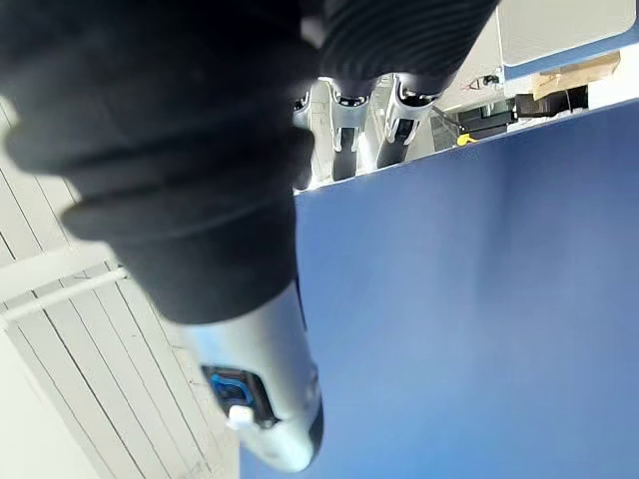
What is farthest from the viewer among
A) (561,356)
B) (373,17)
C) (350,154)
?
(350,154)

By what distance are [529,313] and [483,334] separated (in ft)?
0.069

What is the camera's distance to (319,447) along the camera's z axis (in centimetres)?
10.3

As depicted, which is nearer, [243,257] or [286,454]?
[243,257]

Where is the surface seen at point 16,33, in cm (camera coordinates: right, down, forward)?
(-4.0, -3.0, 4.0)

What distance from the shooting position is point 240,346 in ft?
0.248

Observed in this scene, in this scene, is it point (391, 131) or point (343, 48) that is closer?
point (343, 48)

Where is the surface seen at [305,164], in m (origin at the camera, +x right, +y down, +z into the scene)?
(-0.001, -0.021, 0.073)

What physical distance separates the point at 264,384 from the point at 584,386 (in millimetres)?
141

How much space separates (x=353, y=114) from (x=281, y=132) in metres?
0.104

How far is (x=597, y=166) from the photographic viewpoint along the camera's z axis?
0.121 meters

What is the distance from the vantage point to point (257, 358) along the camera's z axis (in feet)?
0.255

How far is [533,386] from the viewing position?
136 mm

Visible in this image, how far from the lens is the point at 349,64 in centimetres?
9.4

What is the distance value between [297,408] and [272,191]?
64 mm

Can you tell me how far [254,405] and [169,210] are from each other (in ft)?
0.189

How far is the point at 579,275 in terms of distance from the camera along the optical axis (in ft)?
0.418

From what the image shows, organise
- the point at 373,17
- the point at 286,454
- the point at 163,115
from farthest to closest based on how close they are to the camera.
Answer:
the point at 286,454
the point at 373,17
the point at 163,115

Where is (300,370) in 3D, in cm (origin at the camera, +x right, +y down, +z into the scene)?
(-0.3, 3.4, 8.7)

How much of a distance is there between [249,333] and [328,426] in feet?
0.382

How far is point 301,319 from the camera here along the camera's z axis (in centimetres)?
8.7

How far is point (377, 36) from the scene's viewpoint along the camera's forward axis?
86 millimetres

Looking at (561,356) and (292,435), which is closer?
(292,435)
